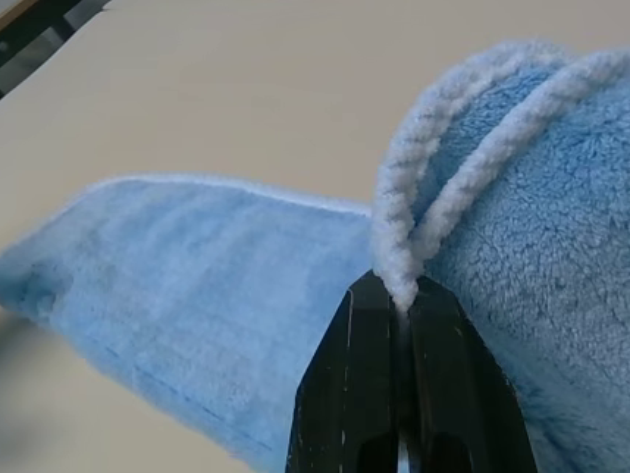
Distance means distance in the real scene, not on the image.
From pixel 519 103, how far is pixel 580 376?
62 millimetres

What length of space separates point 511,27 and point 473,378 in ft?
0.945

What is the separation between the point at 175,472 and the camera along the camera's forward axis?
216 millimetres

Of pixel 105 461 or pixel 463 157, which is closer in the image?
pixel 463 157

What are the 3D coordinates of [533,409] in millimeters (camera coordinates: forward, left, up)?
(119, -46, -36)

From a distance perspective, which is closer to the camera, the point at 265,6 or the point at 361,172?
the point at 361,172

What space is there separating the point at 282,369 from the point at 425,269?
4.00 inches

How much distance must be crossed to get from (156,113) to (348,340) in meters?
0.381

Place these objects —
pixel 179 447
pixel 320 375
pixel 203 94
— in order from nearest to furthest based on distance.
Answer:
pixel 320 375
pixel 179 447
pixel 203 94

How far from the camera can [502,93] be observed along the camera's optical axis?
12.6 cm

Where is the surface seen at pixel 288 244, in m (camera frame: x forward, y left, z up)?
(0.262, 0.012, -0.004)

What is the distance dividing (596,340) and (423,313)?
4.9 cm

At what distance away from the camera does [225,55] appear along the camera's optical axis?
0.469 metres

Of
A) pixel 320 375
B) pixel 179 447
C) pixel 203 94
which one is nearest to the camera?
pixel 320 375

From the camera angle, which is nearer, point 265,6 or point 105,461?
point 105,461

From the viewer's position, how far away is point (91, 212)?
366mm

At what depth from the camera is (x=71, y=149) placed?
463 millimetres

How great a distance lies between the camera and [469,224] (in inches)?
5.04

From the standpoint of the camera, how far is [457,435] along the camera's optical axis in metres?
0.078

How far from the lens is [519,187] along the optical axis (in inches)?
4.98

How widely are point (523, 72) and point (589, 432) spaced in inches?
3.09

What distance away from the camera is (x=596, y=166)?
124mm

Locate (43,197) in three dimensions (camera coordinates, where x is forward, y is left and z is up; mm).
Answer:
(423, 196, 28)
